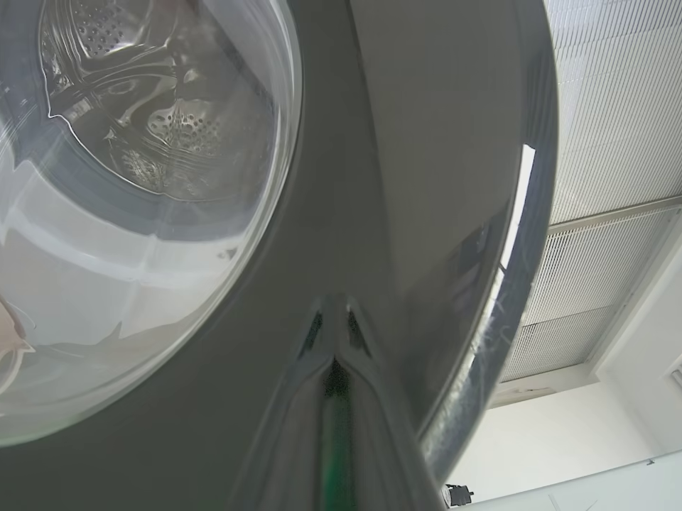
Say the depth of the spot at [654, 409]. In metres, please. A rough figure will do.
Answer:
That's 2.17m.
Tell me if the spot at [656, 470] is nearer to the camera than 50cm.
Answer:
No
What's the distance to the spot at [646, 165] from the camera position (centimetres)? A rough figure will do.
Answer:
Its depth is about 166cm.
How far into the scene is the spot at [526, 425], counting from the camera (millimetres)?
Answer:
Roughly 2417mm.
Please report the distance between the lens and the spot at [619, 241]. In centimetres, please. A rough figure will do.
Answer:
The camera is 194cm from the spot at [619, 241].
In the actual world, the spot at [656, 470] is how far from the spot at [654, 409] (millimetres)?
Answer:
Roughly 1406mm in a straight line.
